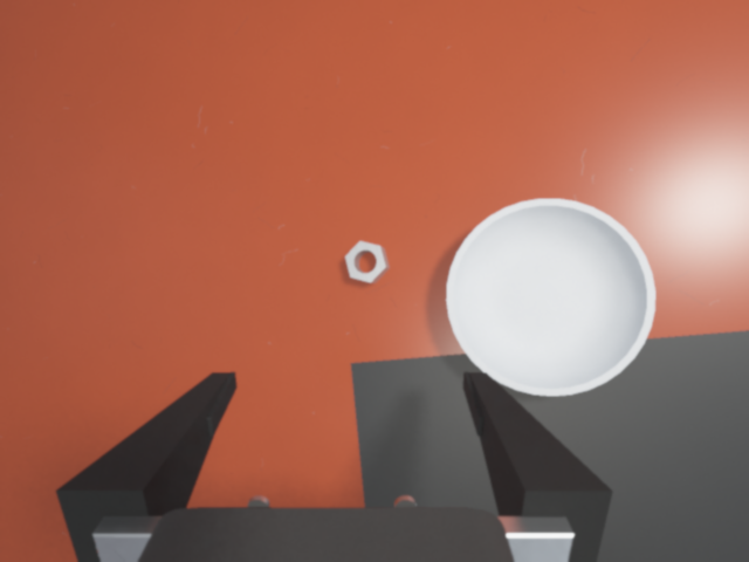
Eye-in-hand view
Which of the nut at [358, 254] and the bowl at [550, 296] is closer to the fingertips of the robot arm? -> the nut
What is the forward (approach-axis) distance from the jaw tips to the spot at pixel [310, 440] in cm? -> 4.6 centimetres
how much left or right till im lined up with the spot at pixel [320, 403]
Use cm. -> 2.0 centimetres left
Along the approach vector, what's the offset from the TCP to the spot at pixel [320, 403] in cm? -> 5.3 centimetres
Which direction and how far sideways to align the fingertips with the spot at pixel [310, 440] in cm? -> 2.5 centimetres left
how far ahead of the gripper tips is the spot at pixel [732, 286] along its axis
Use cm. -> 3.6 centimetres
